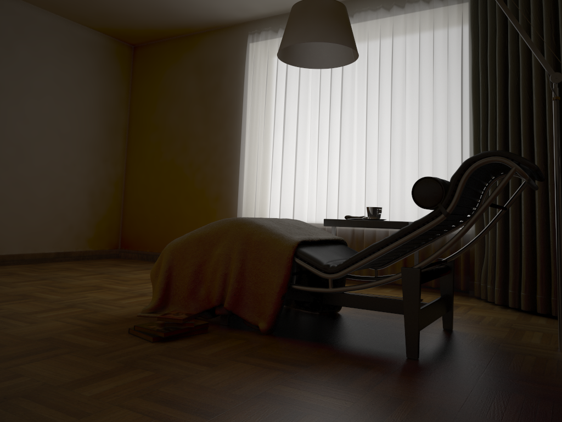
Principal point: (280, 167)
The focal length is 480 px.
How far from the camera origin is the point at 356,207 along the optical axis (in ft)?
13.1

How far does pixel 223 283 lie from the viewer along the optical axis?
229 centimetres

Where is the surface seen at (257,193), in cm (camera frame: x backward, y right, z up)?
(-451, -22, -24)

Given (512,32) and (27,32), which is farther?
(27,32)

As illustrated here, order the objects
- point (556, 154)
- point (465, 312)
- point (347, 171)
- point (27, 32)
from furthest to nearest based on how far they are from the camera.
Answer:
1. point (27, 32)
2. point (347, 171)
3. point (465, 312)
4. point (556, 154)

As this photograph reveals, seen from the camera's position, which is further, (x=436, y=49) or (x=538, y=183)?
(x=436, y=49)

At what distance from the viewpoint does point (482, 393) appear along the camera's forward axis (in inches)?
58.8

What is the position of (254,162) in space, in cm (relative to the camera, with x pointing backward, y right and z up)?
(-459, -25, 5)

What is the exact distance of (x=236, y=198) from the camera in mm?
4740

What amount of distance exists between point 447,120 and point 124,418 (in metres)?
3.15

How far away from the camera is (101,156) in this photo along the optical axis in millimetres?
5321

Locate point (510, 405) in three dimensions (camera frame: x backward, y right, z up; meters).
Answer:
(-1.41, 0.67, -0.69)

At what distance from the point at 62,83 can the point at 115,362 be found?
3958mm

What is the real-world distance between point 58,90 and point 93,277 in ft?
6.97

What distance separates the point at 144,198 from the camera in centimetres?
538

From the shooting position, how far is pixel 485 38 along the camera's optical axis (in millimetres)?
3422

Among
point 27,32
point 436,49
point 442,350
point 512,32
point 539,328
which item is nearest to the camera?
point 442,350

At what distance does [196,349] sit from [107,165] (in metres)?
3.93

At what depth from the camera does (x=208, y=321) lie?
237 centimetres

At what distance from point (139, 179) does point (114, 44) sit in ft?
5.15

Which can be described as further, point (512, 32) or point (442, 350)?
point (512, 32)

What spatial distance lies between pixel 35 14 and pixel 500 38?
4165 mm

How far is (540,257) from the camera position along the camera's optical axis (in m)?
2.82
